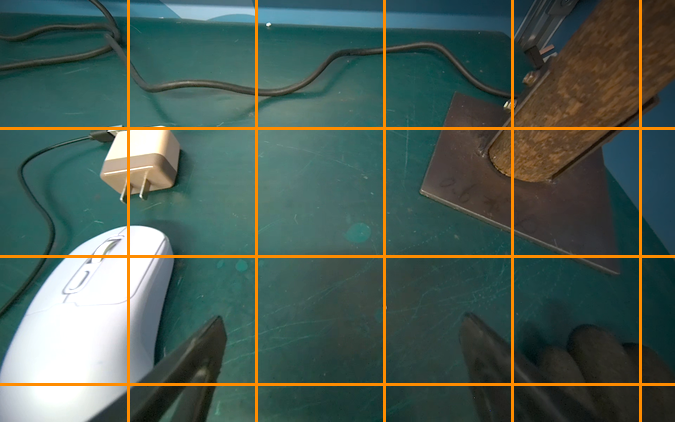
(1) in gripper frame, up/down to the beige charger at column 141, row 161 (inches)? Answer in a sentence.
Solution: The TCP, moving up or down in the tool frame to center on the beige charger at column 141, row 161, needs to go 1.3 in up.
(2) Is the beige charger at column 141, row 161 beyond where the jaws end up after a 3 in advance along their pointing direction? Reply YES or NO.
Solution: YES
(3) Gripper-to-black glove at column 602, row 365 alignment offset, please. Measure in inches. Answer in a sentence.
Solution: The end effector points straight at the black glove at column 602, row 365 after shifting 5.7 in to the right and 1.8 in down.
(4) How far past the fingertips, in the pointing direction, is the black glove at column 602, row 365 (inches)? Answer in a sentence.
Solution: Along the gripper's pointing direction, the black glove at column 602, row 365 lies ahead of the fingertips by 0.7 in.
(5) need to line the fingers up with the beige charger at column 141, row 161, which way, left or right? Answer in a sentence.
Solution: To grasp the beige charger at column 141, row 161, the jaws have to slide left.
